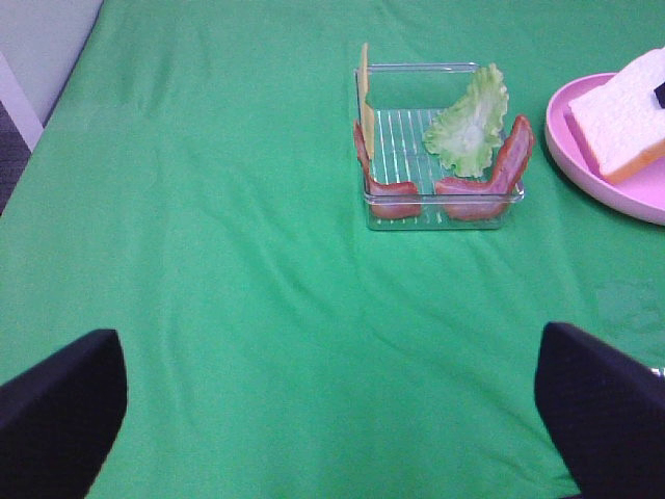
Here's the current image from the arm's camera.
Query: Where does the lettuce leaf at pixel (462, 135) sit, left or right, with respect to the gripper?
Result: right
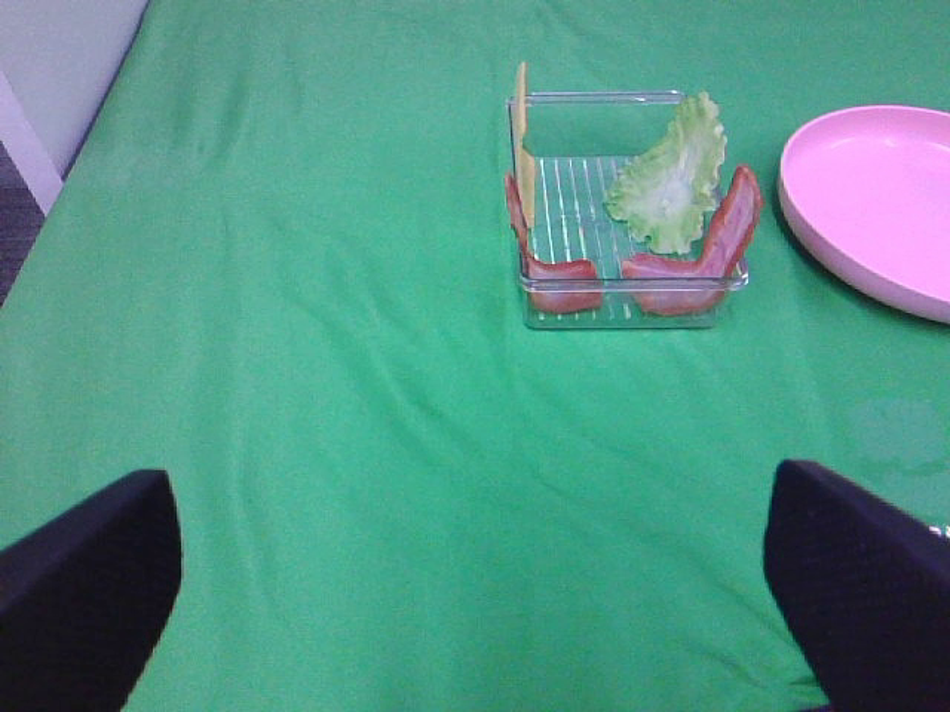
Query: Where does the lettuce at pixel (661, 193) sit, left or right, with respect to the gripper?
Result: right
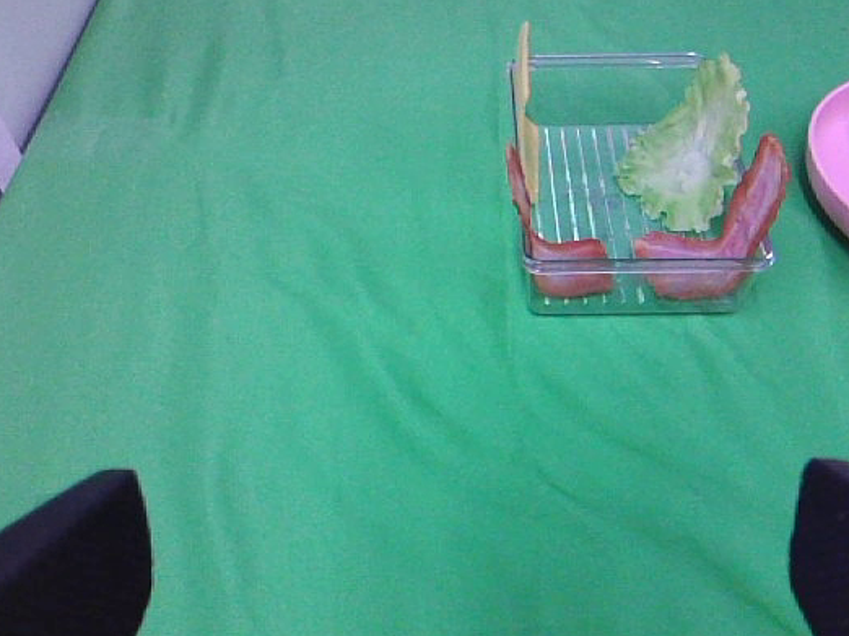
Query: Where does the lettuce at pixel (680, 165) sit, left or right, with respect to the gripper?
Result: right
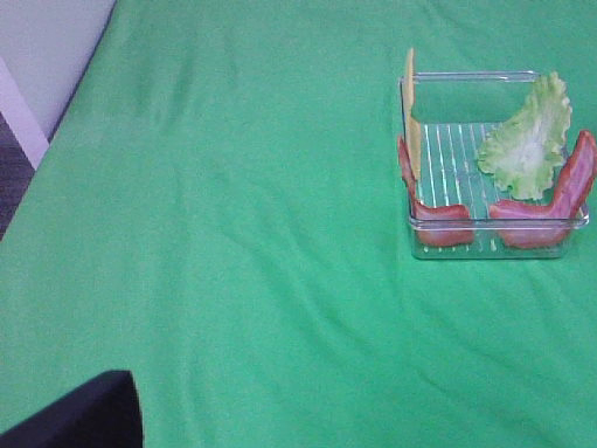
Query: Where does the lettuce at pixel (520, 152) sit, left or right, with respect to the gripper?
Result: right
